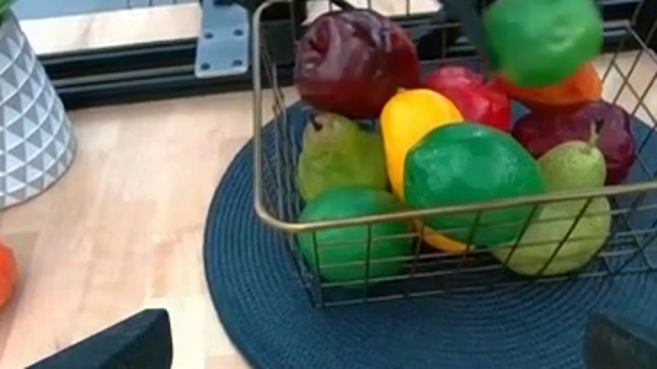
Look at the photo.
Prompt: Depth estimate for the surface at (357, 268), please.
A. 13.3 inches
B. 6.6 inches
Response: A

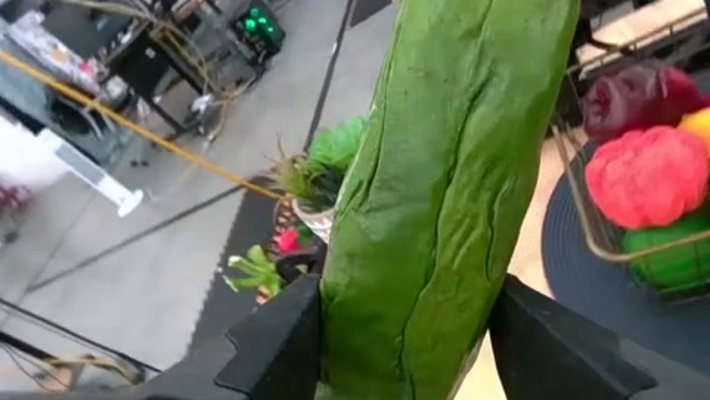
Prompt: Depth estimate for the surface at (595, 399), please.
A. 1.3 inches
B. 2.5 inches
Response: B

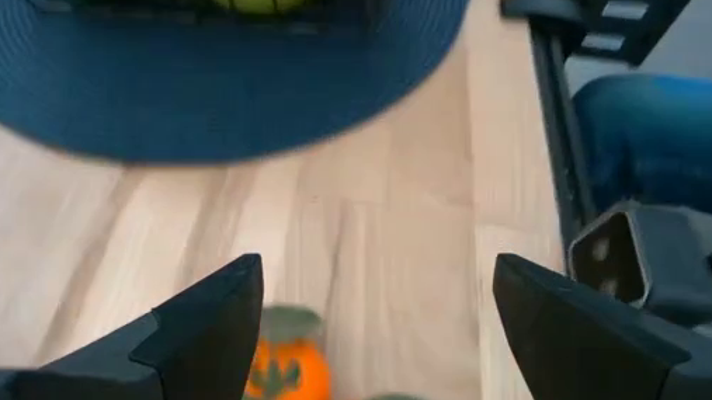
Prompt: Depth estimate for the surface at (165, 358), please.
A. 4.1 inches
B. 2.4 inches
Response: B

